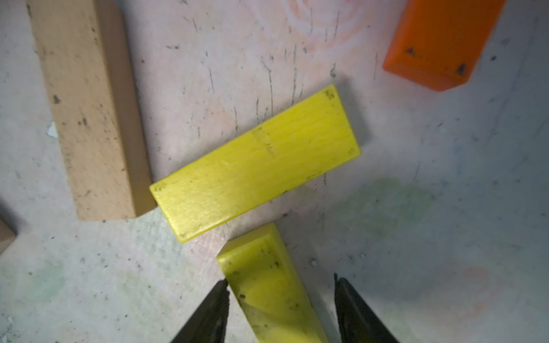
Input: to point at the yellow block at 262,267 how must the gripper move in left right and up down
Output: left by 7 mm, up by 16 mm
